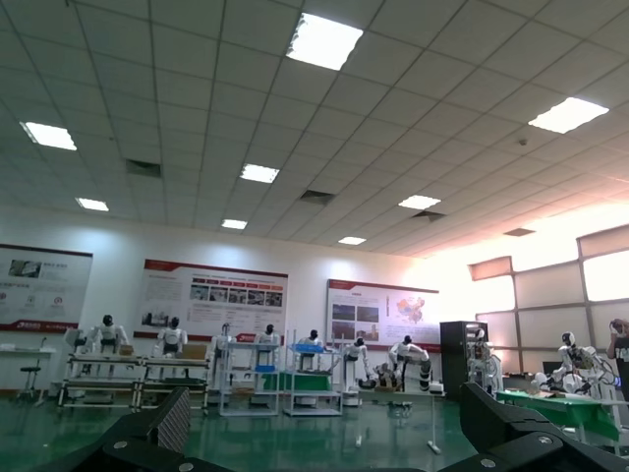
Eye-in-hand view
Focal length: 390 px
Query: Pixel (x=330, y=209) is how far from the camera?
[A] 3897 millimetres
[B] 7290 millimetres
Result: B
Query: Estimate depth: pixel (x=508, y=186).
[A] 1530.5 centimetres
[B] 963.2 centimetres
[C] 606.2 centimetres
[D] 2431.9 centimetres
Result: C
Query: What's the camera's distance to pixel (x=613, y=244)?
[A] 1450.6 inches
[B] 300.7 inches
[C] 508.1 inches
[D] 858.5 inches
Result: B
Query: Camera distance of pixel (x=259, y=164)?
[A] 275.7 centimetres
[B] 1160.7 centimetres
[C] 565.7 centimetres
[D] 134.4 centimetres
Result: C
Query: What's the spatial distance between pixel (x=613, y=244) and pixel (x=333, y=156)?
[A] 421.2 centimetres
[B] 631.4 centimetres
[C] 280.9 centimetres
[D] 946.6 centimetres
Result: B
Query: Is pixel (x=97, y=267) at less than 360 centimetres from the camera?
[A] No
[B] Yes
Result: A
